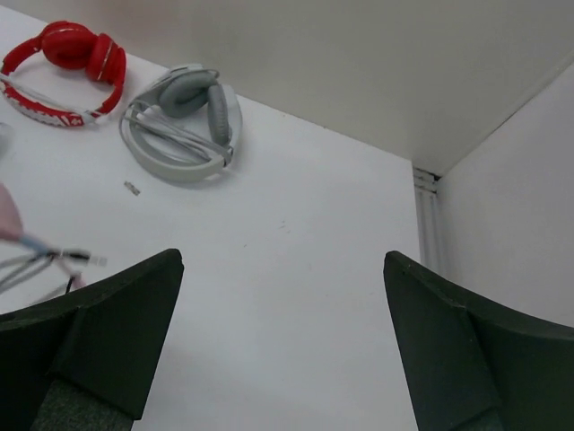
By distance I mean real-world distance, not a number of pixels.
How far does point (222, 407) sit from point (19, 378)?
1.480 feet

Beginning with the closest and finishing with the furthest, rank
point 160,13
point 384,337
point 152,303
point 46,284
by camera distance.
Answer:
point 152,303, point 46,284, point 384,337, point 160,13

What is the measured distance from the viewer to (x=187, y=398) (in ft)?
1.459

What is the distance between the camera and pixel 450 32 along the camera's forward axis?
0.607 metres

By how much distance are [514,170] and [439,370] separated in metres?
0.707

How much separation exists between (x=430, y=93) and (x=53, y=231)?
27.75 inches

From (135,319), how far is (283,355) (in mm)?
446

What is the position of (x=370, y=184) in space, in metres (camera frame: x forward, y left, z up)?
(0.769, -0.166, 0.062)

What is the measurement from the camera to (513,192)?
658 millimetres

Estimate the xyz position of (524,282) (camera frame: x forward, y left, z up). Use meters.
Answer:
(0.579, -0.381, -0.115)

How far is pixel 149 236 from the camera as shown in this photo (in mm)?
536

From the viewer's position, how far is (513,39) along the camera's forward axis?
23.71 inches

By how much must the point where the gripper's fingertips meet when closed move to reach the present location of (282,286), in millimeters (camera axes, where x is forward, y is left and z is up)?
(421, 15, -100)

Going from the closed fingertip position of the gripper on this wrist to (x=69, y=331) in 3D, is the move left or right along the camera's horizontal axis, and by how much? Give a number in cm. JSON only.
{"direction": "left", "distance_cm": 4.3}

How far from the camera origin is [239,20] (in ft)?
2.082

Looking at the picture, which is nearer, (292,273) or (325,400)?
(325,400)

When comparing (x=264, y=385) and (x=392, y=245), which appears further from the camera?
(x=392, y=245)

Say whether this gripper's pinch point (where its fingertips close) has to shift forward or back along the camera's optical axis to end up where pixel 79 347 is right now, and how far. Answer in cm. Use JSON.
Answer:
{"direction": "back", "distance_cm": 6.9}

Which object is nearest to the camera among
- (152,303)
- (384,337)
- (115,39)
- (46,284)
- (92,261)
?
(152,303)

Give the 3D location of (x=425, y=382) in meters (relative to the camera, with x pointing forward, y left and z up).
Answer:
(0.103, -0.038, -0.050)

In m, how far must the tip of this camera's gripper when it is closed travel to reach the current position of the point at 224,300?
0.406

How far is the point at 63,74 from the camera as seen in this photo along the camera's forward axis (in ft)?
2.076

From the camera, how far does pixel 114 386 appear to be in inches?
3.73

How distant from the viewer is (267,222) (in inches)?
24.62

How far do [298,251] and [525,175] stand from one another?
443 millimetres
